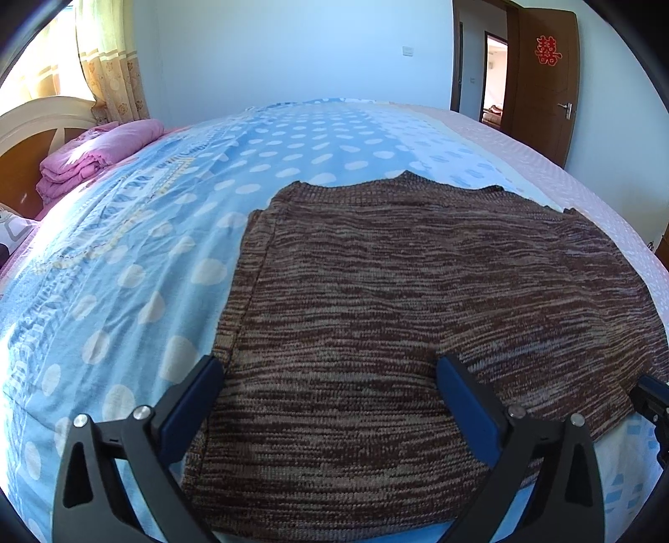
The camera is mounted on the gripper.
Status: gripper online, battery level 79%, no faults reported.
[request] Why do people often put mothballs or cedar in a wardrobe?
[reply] They do it to keep moths from damaging their clothes.
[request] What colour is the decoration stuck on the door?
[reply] Red
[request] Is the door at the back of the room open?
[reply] Yes, the door is open.
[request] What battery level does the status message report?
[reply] The battery level is 79%.
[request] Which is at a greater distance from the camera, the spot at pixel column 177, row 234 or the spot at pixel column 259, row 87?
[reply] the spot at pixel column 259, row 87
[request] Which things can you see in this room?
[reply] There is a bed with a spotted cover, a knitted garment, a folded pink quilt, a curtain, a door and black gripper jaws.
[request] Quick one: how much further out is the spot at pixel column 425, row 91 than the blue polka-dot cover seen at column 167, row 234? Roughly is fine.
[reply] 138 centimetres
